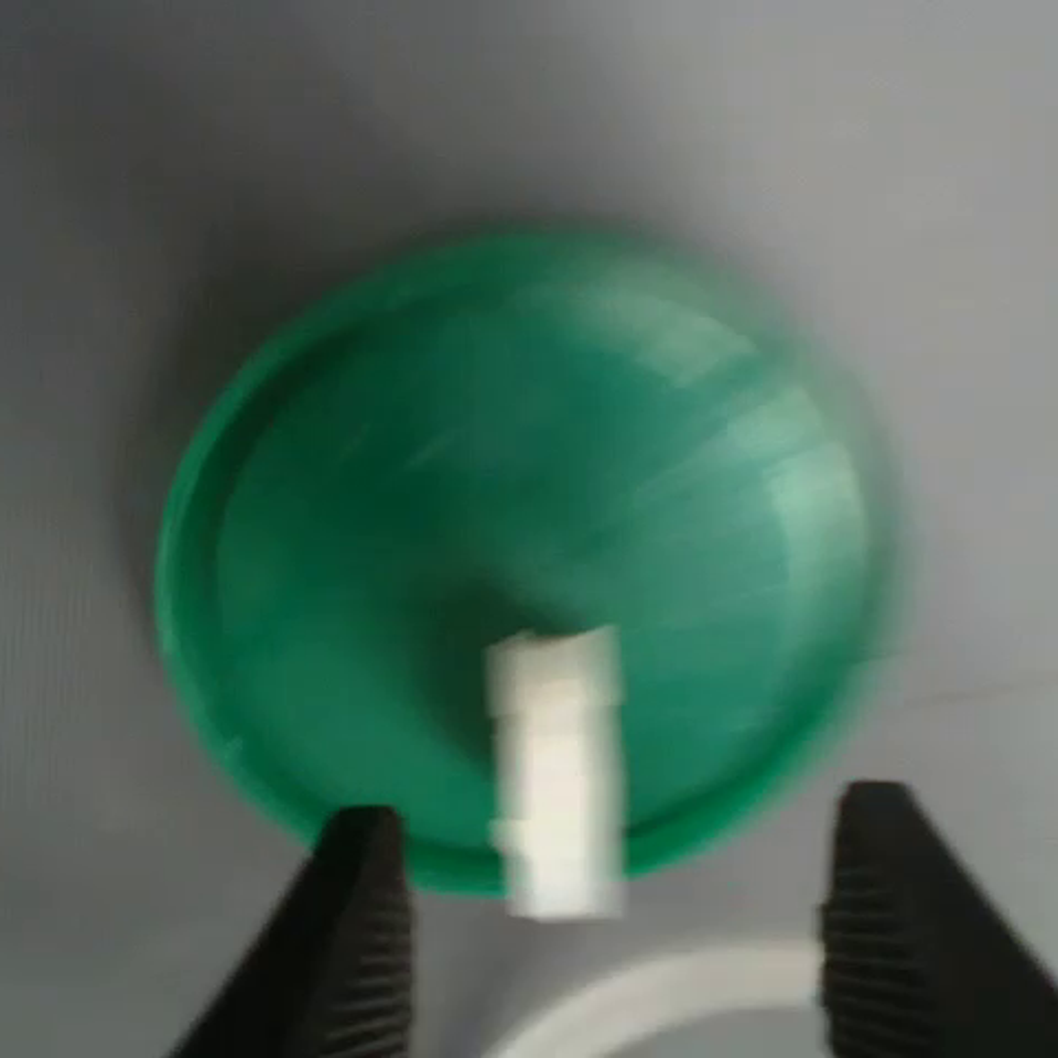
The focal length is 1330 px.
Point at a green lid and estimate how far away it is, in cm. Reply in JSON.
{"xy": [510, 435], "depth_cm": 15.2}
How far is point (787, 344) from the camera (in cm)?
14.8
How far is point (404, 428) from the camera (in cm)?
15.1
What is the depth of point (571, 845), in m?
0.167
